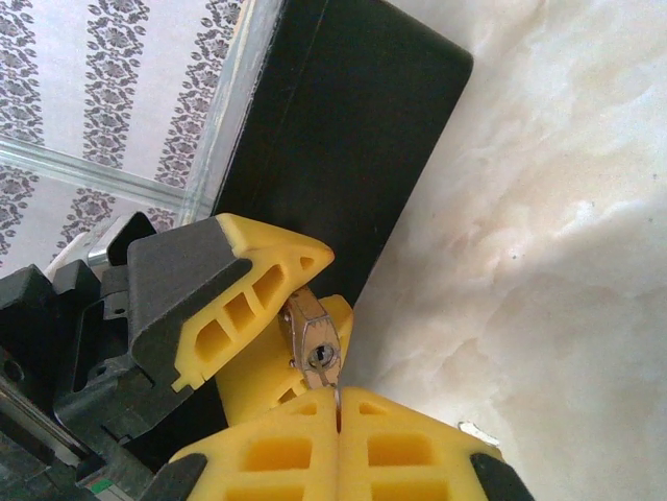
<question>I need the depth offset of the point at x=9, y=260 relative to the point at x=483, y=215, please.
1: 55 cm
2: 79 cm</question>
<answer>1</answer>
<question>I need the depth offset of the point at x=90, y=163 relative to the point at x=50, y=28, please.
1: 25 cm
2: 15 cm</question>
<answer>1</answer>
<question>I need the depth offset of the point at x=427, y=50 relative to the point at x=74, y=468, please.
1: 4 cm
2: 7 cm
3: 11 cm</question>
<answer>2</answer>
<question>How far is the point at x=106, y=458 from me, looking through this camera?
1: 10 cm
2: 6 cm
3: 4 cm
4: 2 cm</question>
<answer>1</answer>
<question>Estimate how far the point at x=9, y=260 lies from the point at x=74, y=468 in the physical scene.
1: 78 cm
2: 36 cm</question>
<answer>1</answer>
<question>dist the point at x=90, y=163 to the point at x=483, y=215?
1: 188 cm
2: 892 cm
3: 86 cm
4: 410 cm</question>
<answer>3</answer>
